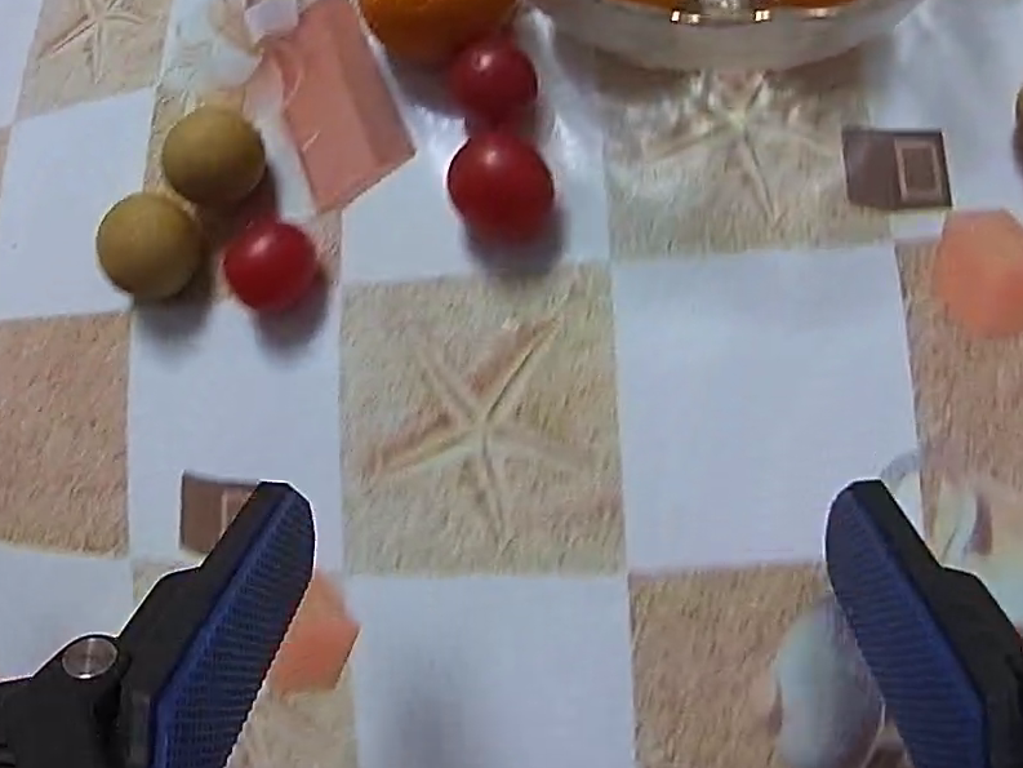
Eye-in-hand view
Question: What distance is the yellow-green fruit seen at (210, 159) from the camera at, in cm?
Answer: 17.0 cm

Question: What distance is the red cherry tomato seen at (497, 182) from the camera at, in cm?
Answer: 16.0 cm

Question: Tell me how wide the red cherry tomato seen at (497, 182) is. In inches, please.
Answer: 0.9 in

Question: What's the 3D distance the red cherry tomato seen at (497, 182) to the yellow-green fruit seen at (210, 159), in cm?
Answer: 7.0 cm

